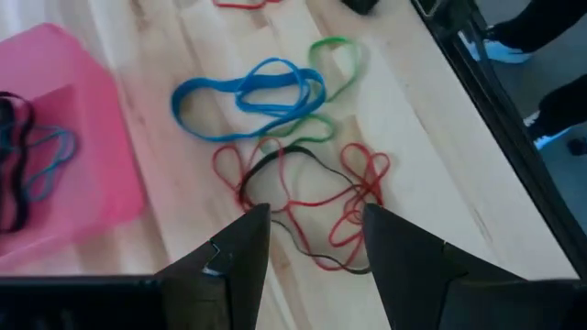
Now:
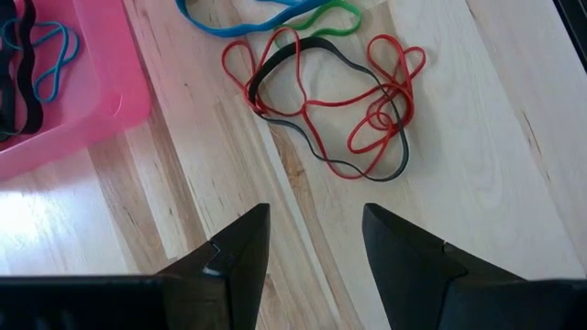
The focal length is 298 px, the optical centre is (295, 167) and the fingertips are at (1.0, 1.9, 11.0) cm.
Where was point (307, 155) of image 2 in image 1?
[292, 249]
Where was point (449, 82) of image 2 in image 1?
[411, 182]
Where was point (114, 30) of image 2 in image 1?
[113, 137]
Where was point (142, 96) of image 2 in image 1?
[135, 195]
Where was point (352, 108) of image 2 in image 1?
[330, 206]
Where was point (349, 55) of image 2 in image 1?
[325, 160]
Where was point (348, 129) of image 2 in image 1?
[329, 225]
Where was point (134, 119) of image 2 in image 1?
[126, 217]
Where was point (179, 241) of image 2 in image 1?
out of view
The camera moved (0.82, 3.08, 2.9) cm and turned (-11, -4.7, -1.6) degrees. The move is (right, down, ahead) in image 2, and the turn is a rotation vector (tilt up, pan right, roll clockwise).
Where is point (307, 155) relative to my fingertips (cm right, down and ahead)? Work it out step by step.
In image 1: (292, 249)
Lens distortion: small
With the camera's turn undone = (292, 249) rotated by (11, 4.7, 1.6) degrees = (315, 190)
Disparity in y = 190 - 155 = 35 px
Pixels from centre = 190 - 167 = 23 px
Depth = (focal length * move down - pixels from centre * move ahead) / disparity = (298 * 3.08 - 23 * 2.9) / 35 = (917.84 - 66.7) / 35 = 851.14 / 35 = 24.3 cm
Right of the camera = (x - centre x) * depth / focal length = (307 - 295) * 24.3 / 298 = 1.0 cm
Down from the camera = (y - centre y) * depth / focal length = (155 - 167) * 24.3 / 298 = -1.0 cm
Offset = (right, down, depth) - fingertips = (1.0, -1.0, 24.3) - (1.0, 1.9, 11.0) = (0.0, -2.9, 13.3) cm
Between the fingers? no
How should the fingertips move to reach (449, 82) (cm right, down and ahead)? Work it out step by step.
In image 1: (411, 182)
Lens distortion: small
With the camera's turn undone = (411, 182) rotated by (11, 4.7, 1.6) degrees = (442, 128)
Disparity in y = 128 - 82 = 46 px
Pixels from centre = 128 - 167 = -39 px
Depth = (focal length * move down - pixels from centre * move ahead) / disparity = (298 * 3.08 - (-39) * 2.9) / 46 = (917.84 - (-113.1)) / 46 = 1030.94 / 46 = 22.4 cm
Right of the camera = (x - centre x) * depth / focal length = (449 - 295) * 22.4 / 298 = 11.6 cm
Down from the camera = (y - centre y) * depth / focal length = (82 - 167) * 22.4 / 298 = -6.4 cm
Offset = (right, down, depth) - fingertips = (11.6, -6.4, 22.4) - (1.0, 1.9, 11.0) = (10.6, -8.3, 11.4) cm
Between the fingers? no
